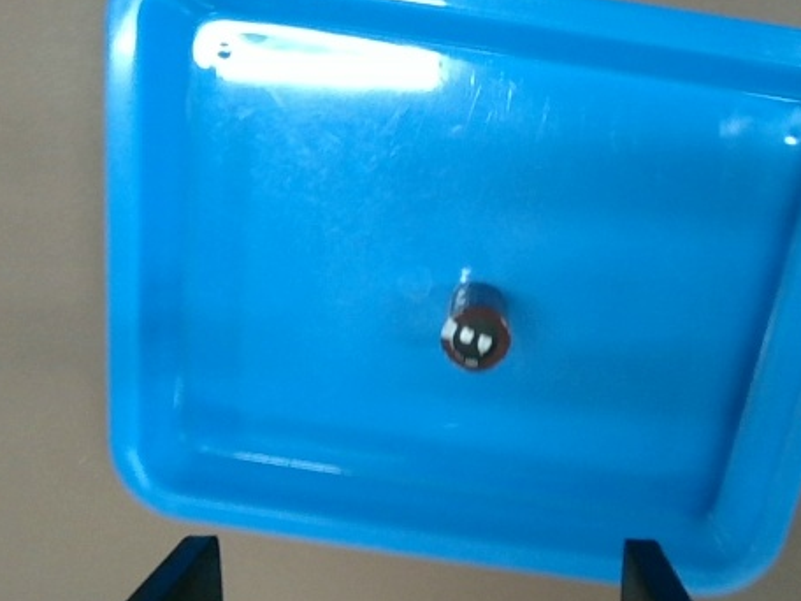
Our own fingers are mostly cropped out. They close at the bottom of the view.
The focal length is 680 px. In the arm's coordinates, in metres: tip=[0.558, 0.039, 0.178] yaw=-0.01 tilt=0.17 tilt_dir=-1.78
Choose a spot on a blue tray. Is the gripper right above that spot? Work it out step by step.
Blue tray: pixel (346, 141)
Where the gripper would land: (454, 354)
Error right in the picture ≈ -0.046 m
Error up in the picture ≈ 0.104 m
Picture right, in the arm's axes = (cos(yaw), sin(yaw)) = (cos(-0.01), sin(-0.01)) = (1.000, -0.010)
Picture up, in the arm's axes = (-sin(yaw), cos(yaw)) = (0.010, 1.000)
Move = error right × picture right + error up × picture up = -0.046 × (1.000, -0.010) + 0.104 × (0.010, 1.000) = (-0.045, 0.104) m
Goal = tip + move = (0.558, 0.039) + (-0.045, 0.104) = (0.513, 0.143) m
Distance to move = √((-0.045)² + 0.104²) = 0.113 m
Lined up (within 0.02 m)? 0.113 ≥ 0.02, so no
